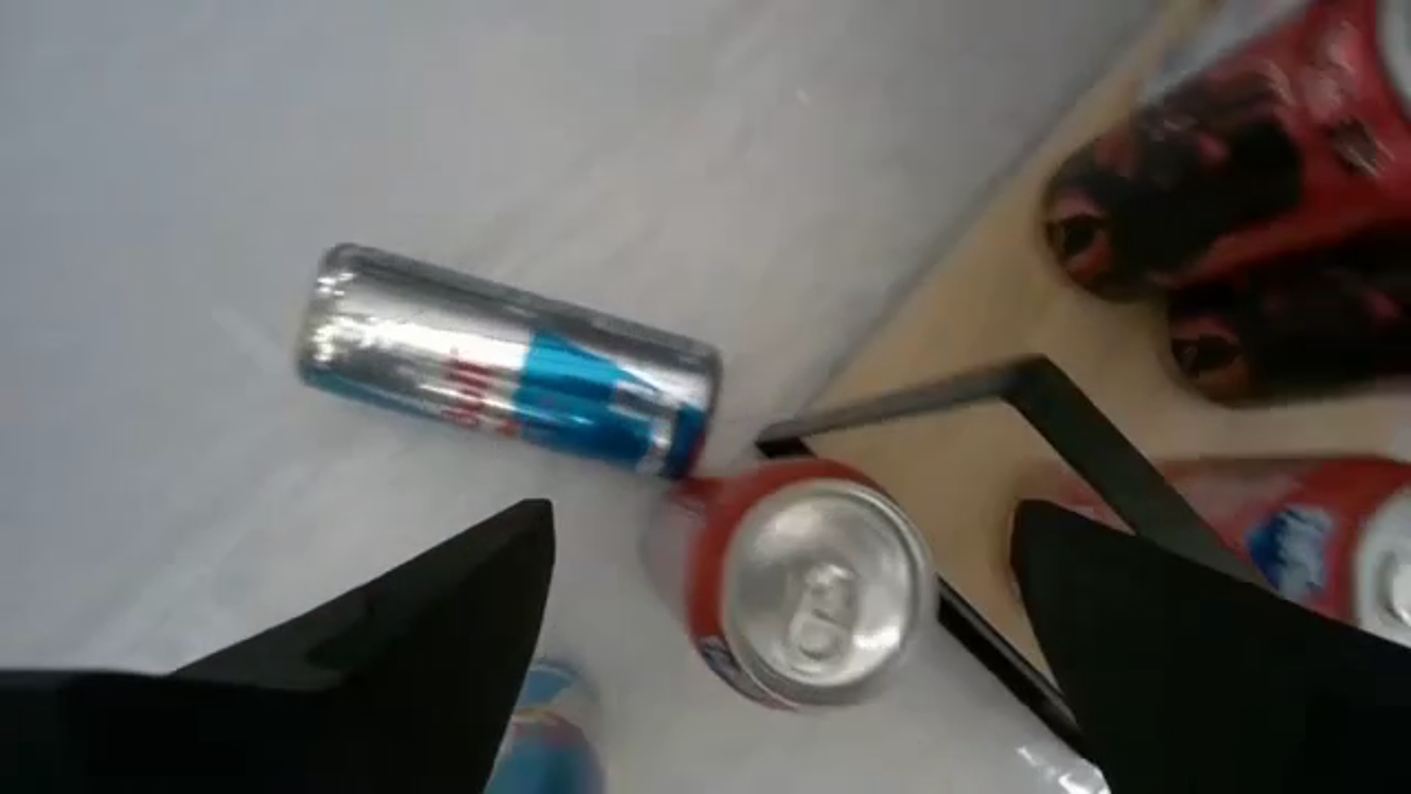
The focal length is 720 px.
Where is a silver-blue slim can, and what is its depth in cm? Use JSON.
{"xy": [512, 378], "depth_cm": 23.5}
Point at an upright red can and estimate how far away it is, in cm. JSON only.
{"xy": [814, 585], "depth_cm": 18.1}
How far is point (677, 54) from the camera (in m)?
0.314
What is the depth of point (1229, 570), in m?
0.130
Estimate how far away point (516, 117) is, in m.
0.297
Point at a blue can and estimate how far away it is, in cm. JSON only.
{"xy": [543, 728], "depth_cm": 20.9}
